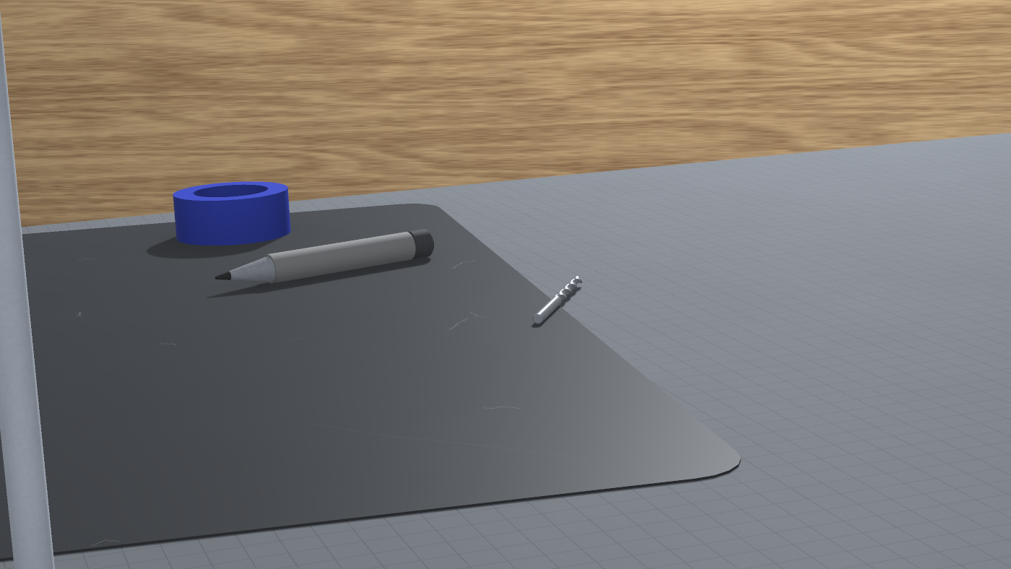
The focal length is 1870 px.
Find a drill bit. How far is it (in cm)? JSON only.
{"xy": [555, 301], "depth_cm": 64.0}
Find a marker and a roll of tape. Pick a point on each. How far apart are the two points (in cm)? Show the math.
Marker: at (335, 258), depth ≈ 71.0 cm
Roll of tape: at (232, 213), depth ≈ 77.8 cm
Gap in the image plane ≈ 5.3 cm
Depth gap = 77.8 − 71.0 = 6.8 cm
Distance = √(gap in the image plane² + depth gap²) = √(5.3² + 6.8²) = 8.6 cm
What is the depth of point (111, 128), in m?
4.043
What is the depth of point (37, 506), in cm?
31.8
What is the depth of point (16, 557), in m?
0.320
